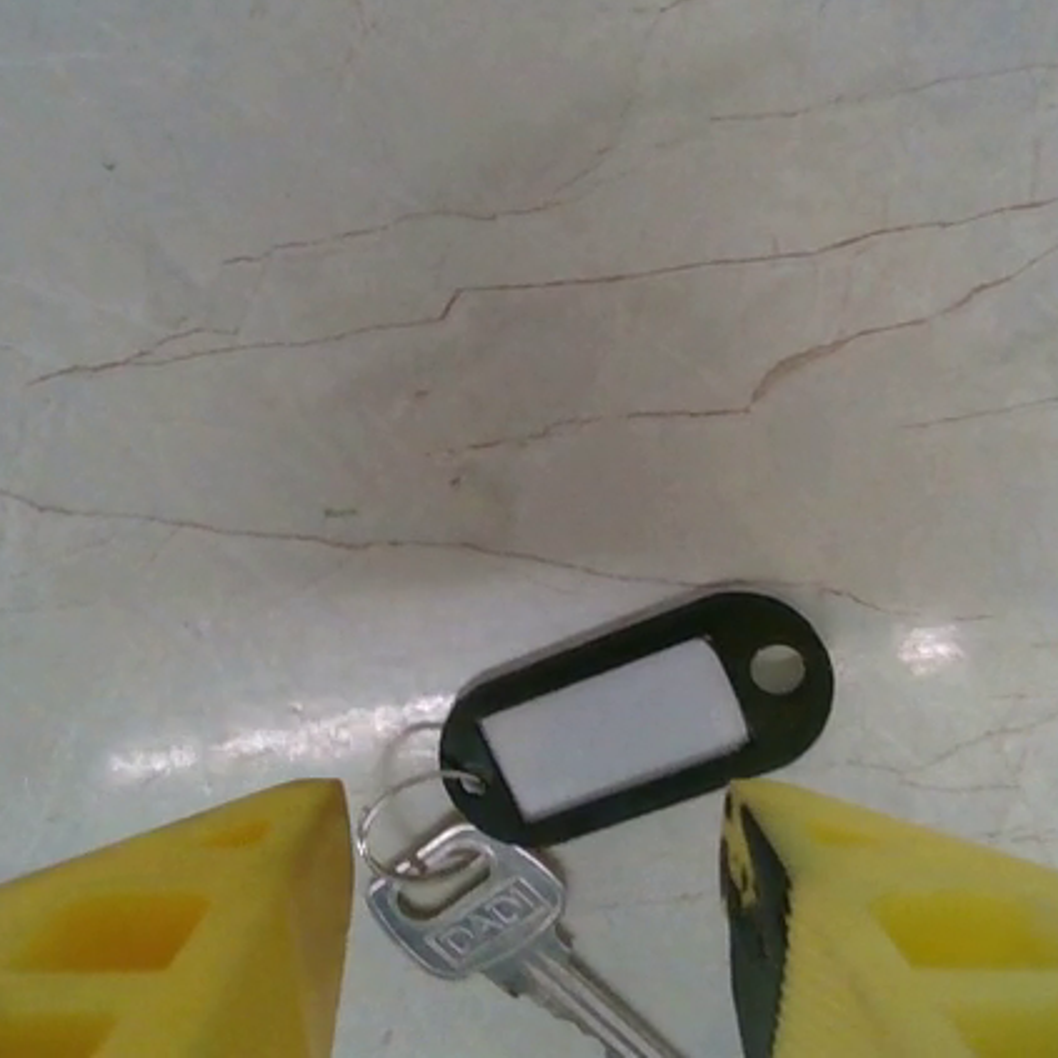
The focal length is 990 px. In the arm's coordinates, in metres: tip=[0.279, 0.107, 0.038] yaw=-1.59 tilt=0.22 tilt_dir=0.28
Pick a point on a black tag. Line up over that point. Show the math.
Black tag: at (641, 721)
Where the gripper would land: (546, 696)
Gap right in the image ~ 0.012 m
Gap up in the image ~ -0.004 m
Image right, in the arm's axes = (cos(yaw), sin(yaw)) = (cos(-1.59), sin(-1.59)) = (-0.019, -1.000)
Image up, in the arm's axes = (-sin(yaw), cos(yaw)) = (1.000, -0.019)
Move = gap right * image right + gap up * image up = 0.012 * (-0.019, -1.000) + (-0.004) * (1.000, -0.019) = (-0.004, -0.012) m
New position = tip + move = (0.279, 0.107) + (-0.004, -0.012) = (0.275, 0.095) m
Distance to move = sqrt((-0.004)**2 + (-0.012)**2) = 0.013 m
Lined up already (within 0.02 m)? 0.013 < 0.02, so yes
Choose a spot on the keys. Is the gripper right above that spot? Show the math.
Keys: at (481, 926)
Where the gripper would land: (546, 696)
Gap right in the image ~ -0.008 m
Gap up in the image ~ -0.035 m
Image right, in the arm's axes = (cos(yaw), sin(yaw)) = (cos(-1.59), sin(-1.59)) = (-0.019, -1.000)
Image up, in the arm's axes = (-sin(yaw), cos(yaw)) = (1.000, -0.019)
Move = gap right * image right + gap up * image up = -0.008 * (-0.019, -1.000) + (-0.035) * (1.000, -0.019) = (-0.035, 0.009) m
New position = tip + move = (0.279, 0.107) + (-0.035, 0.009) = (0.244, 0.116) m
Distance to move = sqrt((-0.035)**2 + 0.009**2) = 0.036 m
Lined up (within 0.02 m)? 0.036 >= 0.02, so no
